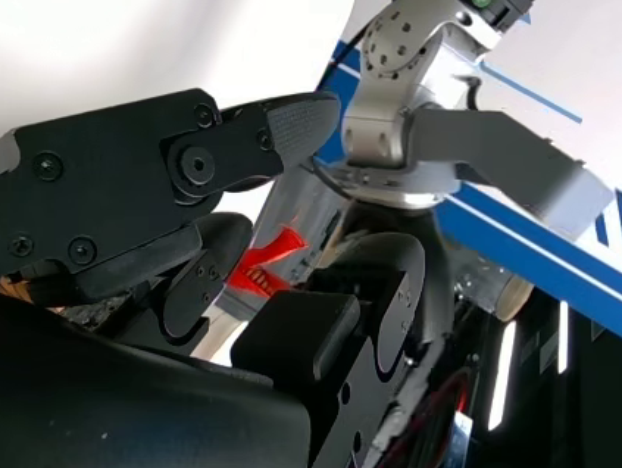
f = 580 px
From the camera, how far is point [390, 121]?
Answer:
Measured from the camera, point [390, 121] is 0.321 m away.
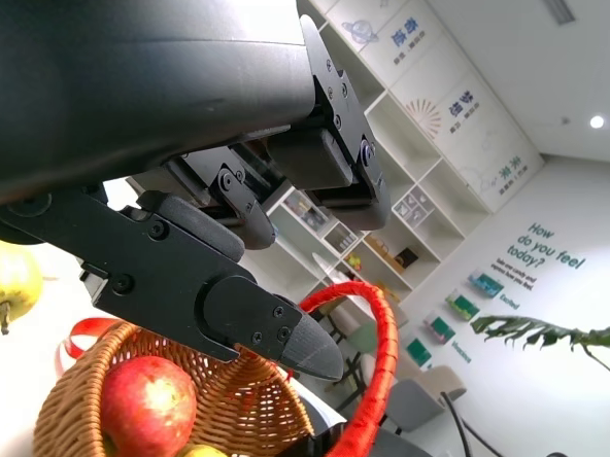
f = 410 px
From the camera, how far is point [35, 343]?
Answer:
Measured from the camera, point [35, 343] is 0.319 m away.
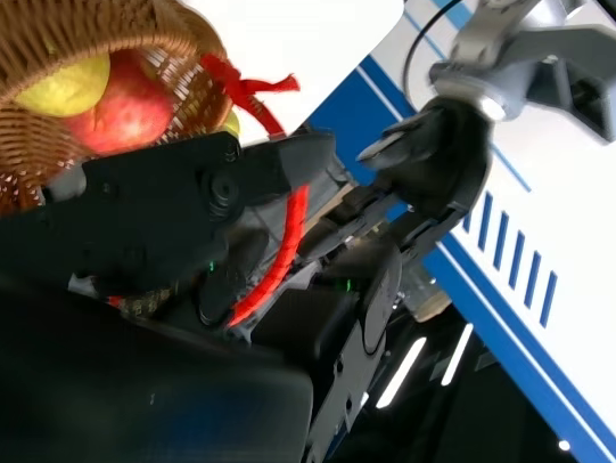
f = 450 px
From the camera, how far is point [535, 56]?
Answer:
Measured from the camera, point [535, 56] is 0.275 m away.
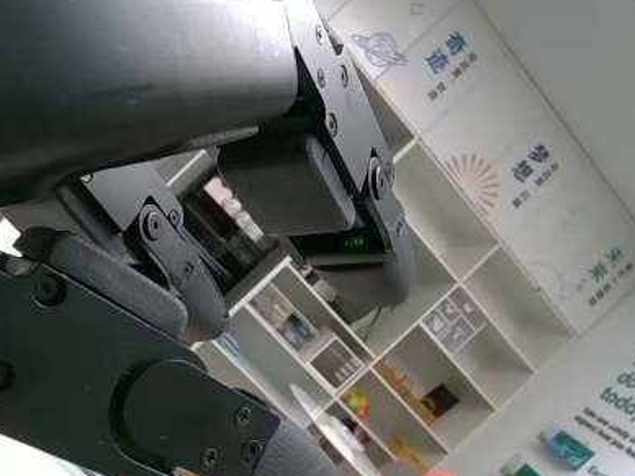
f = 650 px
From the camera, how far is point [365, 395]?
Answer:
Measured from the camera, point [365, 395] is 4.021 m away.
